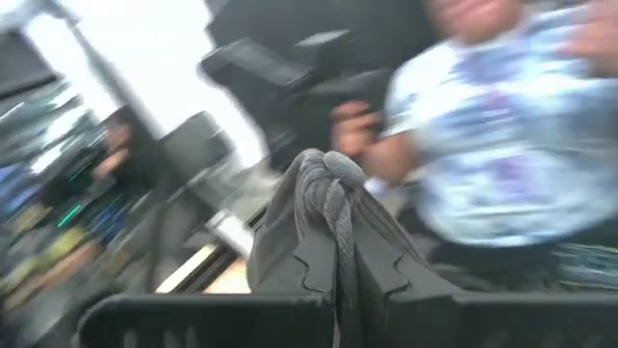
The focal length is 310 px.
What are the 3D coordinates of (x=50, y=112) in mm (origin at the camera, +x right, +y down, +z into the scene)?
(-2959, -731, 3516)

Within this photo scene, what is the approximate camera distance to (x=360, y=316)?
0.259 feet

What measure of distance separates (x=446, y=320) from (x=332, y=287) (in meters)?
0.027

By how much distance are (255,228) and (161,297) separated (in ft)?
2.337

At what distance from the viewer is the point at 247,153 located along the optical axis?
12.277 ft

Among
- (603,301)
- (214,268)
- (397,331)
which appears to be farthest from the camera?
(214,268)

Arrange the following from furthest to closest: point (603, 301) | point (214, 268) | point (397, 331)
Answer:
point (214, 268), point (397, 331), point (603, 301)

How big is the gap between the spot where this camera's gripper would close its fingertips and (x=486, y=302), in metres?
0.075

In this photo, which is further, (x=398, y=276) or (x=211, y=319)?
(x=398, y=276)

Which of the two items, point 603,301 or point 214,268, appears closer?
point 603,301

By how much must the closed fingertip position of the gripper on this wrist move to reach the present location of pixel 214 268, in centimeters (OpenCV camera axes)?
(-21.3, 17.3, 54.9)

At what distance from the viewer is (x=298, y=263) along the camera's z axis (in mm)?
71

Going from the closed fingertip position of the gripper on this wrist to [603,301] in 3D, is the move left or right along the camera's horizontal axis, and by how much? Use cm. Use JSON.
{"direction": "right", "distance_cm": 2.3}

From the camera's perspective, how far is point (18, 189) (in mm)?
2787

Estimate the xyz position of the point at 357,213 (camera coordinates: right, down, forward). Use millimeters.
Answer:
(14, 11, 96)

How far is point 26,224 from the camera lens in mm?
2593

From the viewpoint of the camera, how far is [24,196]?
9.029 feet

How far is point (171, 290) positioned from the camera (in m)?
0.665

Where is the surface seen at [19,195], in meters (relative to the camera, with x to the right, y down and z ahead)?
(-2.594, 0.167, 2.757)

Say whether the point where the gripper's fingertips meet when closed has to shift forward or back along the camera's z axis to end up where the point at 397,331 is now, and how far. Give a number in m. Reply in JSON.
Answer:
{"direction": "back", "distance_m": 0.054}

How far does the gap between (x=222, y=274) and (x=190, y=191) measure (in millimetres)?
184

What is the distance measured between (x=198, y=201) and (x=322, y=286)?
620mm

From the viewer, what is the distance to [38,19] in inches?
132.81

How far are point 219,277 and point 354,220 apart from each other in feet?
2.024

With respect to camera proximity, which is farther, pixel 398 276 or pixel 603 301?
pixel 398 276

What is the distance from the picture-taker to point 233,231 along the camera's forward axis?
64.2 cm

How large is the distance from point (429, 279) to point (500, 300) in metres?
0.029
